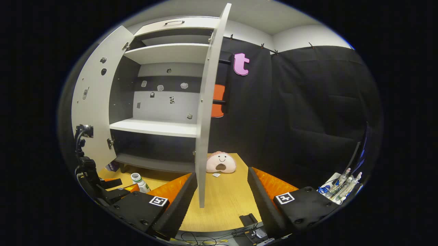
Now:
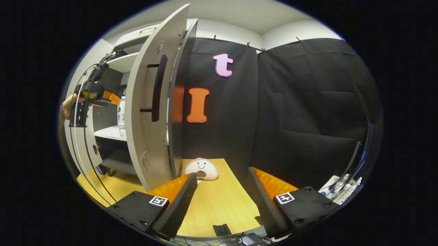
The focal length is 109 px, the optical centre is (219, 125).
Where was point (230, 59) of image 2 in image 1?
[246, 59]
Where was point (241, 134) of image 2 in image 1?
[254, 130]
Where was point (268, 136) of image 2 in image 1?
[279, 133]
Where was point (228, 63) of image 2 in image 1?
[244, 63]
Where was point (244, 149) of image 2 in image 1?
[256, 145]
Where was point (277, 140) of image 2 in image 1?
[287, 137]
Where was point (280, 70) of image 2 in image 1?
[292, 73]
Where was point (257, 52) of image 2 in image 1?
[270, 53]
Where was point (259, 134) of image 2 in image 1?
[270, 131]
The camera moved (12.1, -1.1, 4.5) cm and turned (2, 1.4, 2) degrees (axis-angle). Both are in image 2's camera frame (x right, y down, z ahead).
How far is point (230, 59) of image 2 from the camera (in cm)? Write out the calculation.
In image 1: (246, 59)
Lens distortion: too large to triangulate
Estimated depth ≈ 87.8 cm
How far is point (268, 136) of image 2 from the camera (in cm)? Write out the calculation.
In image 1: (279, 133)
Lens distortion: too large to triangulate
Estimated depth ≈ 93.0 cm
